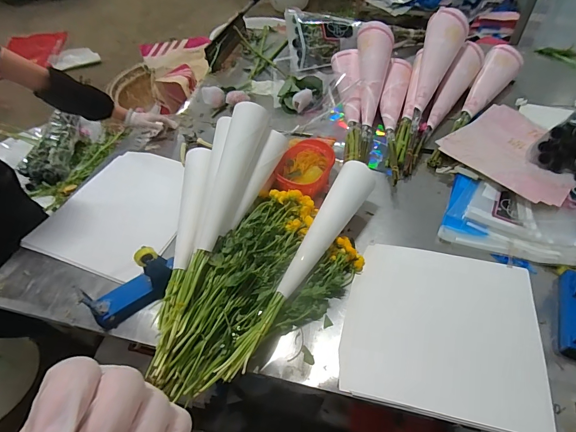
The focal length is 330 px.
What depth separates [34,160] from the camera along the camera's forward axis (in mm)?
1475

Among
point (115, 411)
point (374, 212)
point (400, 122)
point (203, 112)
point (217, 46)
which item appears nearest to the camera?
point (115, 411)

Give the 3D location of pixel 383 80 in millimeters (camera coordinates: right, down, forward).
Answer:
(349, -485, 1187)

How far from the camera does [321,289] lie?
74.4 centimetres

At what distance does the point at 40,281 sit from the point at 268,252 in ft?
1.911

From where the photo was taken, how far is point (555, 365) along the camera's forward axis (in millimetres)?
603

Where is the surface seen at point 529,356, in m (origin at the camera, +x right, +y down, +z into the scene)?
(0.510, 0.296, 0.637)

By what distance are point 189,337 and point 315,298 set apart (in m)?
0.275

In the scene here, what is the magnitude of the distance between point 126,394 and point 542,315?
0.844 meters

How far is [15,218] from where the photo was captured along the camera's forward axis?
3.690 feet

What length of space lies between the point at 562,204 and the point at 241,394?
3.948ft

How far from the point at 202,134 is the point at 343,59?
2.092 ft

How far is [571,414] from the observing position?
55.5cm

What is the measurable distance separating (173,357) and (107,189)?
681 millimetres

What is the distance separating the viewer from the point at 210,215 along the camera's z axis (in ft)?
2.620

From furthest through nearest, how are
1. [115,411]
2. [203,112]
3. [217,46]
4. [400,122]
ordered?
[217,46], [203,112], [400,122], [115,411]

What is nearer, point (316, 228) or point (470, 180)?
point (316, 228)

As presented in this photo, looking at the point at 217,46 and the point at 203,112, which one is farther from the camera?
the point at 217,46

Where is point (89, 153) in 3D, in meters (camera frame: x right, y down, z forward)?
(-0.910, -0.283, 1.650)

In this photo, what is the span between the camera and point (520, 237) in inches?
31.55

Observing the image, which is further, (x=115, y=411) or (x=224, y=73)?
(x=224, y=73)

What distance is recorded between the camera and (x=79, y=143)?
172.5 centimetres

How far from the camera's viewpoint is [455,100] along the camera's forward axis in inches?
46.11
